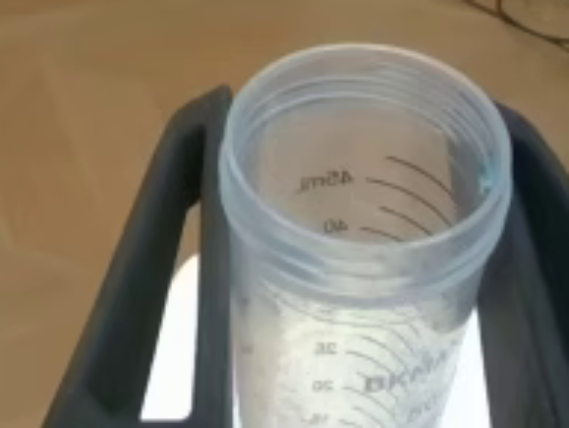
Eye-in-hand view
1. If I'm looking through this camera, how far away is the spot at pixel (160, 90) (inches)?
61.8in, roughly.
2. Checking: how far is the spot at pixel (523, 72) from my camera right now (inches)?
The spot at pixel (523, 72) sits about 63.4in away.
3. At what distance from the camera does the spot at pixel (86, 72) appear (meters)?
I'd estimate 1.602m.
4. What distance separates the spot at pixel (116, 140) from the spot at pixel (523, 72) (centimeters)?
I'd say 68.9cm.
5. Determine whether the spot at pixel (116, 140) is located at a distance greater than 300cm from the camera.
No
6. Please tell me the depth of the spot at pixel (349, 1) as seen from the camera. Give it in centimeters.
About 174.7cm from the camera.
